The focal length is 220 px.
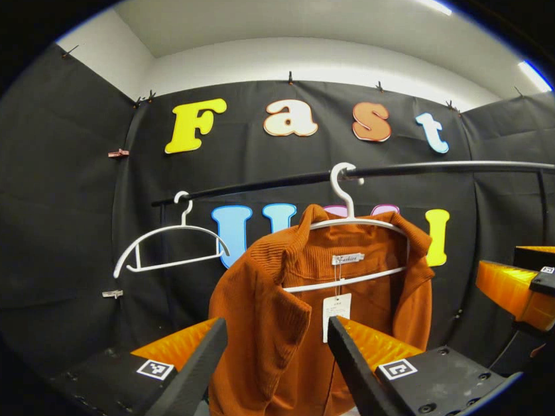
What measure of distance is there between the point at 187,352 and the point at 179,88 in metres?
1.473

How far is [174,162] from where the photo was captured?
2.918 feet

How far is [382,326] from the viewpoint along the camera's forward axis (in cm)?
30.5

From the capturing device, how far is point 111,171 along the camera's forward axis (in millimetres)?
797

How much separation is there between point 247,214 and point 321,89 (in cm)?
84.2

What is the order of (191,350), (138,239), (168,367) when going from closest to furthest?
(168,367)
(191,350)
(138,239)

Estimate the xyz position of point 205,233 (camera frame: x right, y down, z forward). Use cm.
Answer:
(-29.2, 11.4, 82.2)

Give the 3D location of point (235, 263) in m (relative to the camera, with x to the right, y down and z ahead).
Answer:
(-0.051, 0.076, 0.244)

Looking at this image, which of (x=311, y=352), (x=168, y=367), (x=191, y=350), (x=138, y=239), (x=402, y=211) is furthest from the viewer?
(x=402, y=211)

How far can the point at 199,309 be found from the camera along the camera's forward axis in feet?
2.575

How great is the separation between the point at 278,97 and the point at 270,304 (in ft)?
3.479

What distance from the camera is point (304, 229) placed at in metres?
0.252

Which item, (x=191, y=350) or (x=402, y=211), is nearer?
(x=191, y=350)

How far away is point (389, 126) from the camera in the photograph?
0.873m

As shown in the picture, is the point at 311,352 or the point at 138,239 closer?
the point at 311,352

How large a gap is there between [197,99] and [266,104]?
1.283 feet

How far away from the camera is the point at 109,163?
785 mm

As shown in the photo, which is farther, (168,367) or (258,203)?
(258,203)

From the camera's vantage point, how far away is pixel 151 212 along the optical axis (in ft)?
2.814

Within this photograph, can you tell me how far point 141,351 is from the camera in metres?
0.068

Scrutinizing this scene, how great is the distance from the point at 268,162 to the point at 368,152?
45.2 cm

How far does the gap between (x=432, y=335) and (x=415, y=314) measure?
3.050 feet

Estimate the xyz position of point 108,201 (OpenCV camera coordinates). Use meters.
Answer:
(-0.805, -0.059, 0.776)
